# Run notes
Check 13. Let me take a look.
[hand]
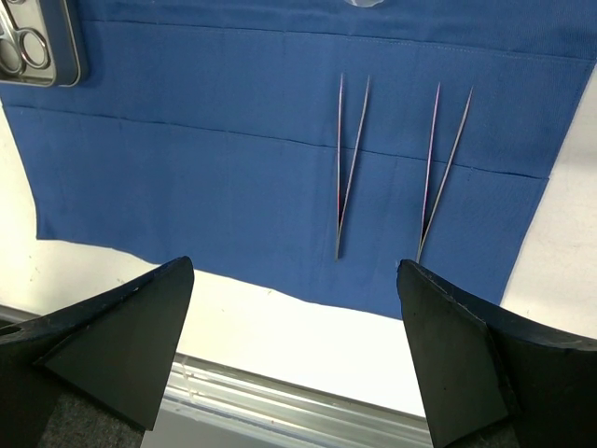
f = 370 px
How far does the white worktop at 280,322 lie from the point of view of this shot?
Roughly 33.3 centimetres

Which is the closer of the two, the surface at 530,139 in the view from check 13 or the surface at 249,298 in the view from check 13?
The surface at 530,139 in the view from check 13

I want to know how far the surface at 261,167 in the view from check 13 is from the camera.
Roughly 26.7 centimetres

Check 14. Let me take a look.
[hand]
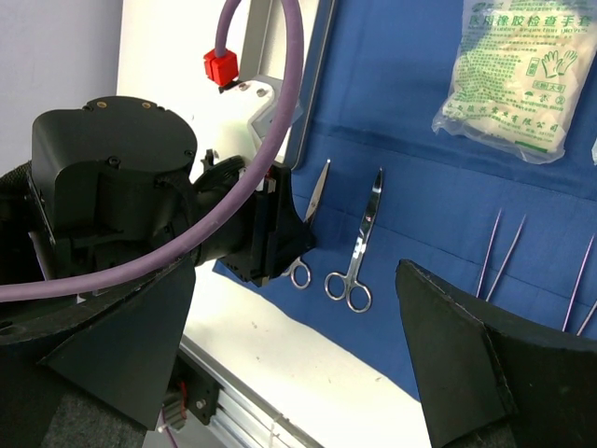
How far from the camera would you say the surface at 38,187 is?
Roughly 17.7 centimetres

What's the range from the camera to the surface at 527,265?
Roughly 25.9 centimetres

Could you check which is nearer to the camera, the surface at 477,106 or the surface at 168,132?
The surface at 168,132

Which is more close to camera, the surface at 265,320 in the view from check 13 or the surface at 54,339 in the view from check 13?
The surface at 54,339 in the view from check 13

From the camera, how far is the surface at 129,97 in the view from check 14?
Roughly 19.0 centimetres

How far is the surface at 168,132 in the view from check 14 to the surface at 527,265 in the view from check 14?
Roughly 25.2 centimetres

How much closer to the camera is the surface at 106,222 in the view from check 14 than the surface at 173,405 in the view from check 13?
25.9 centimetres

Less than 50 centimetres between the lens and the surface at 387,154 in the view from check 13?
Yep

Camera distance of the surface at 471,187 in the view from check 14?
Roughly 28.0 centimetres

